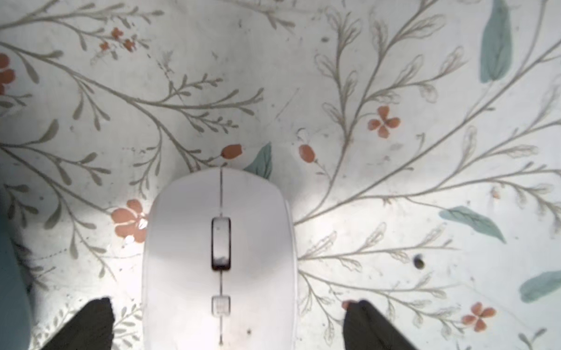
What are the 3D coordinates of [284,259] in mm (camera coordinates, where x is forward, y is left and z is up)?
(120, 0, -28)

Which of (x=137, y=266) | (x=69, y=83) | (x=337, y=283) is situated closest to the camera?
(x=69, y=83)

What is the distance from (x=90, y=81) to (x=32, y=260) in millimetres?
77

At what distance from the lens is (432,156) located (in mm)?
143

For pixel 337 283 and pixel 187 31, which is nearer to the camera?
pixel 187 31

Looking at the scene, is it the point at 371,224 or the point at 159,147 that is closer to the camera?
the point at 159,147

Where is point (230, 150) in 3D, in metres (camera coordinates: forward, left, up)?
(0.126, 0.021, 0.010)

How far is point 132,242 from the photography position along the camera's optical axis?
13.0 cm

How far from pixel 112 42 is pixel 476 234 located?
6.76 inches

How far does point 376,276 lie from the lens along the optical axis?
6.17 inches

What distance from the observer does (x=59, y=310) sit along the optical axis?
133 mm

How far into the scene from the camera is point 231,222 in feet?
0.374

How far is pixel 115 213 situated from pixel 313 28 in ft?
0.347

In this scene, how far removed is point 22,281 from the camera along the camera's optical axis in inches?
4.63

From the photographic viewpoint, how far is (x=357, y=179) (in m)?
0.140

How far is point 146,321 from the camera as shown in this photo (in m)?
0.115

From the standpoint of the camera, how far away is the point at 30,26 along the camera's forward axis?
3.83 inches

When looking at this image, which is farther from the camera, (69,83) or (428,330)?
(428,330)

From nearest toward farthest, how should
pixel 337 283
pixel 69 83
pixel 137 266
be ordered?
1. pixel 69 83
2. pixel 137 266
3. pixel 337 283

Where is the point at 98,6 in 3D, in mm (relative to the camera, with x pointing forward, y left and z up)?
(100, 66, 57)

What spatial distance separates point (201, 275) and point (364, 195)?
0.075 m

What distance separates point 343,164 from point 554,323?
13.2 centimetres

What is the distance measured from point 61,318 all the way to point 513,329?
0.695 ft
